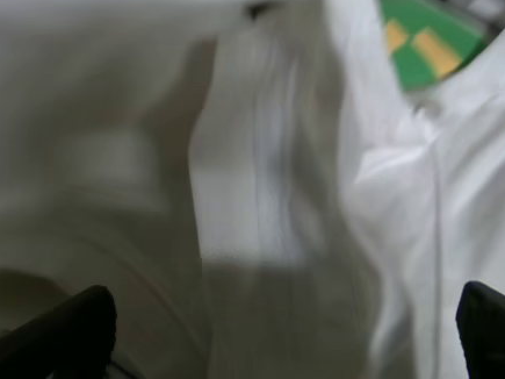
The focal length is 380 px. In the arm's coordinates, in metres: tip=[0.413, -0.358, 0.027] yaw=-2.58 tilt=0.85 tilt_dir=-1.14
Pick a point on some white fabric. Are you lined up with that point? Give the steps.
White fabric: at (365, 198)
Where the gripper would land if lowered straight down: (263, 307)
Error right in the picture ≈ 0.033 m
Error up in the picture ≈ 0.035 m
Picture right, in the arm's axes = (cos(yaw), sin(yaw)) = (cos(-2.58), sin(-2.58)) = (-0.846, -0.533)
Picture up, in the arm's axes = (-sin(yaw), cos(yaw)) = (0.533, -0.846)
Move = error right * picture right + error up * picture up = 0.033 * (-0.846, -0.533) + 0.035 * (0.533, -0.846) = (-0.009, -0.047) m
New position = tip + move = (0.413, -0.358) + (-0.009, -0.047) = (0.404, -0.405) m
Length of the move = sqrt((-0.009)^2 + (-0.047)^2) = 0.048 m
Lined up (within 0.02 m)? 0.048 >= 0.02, so no
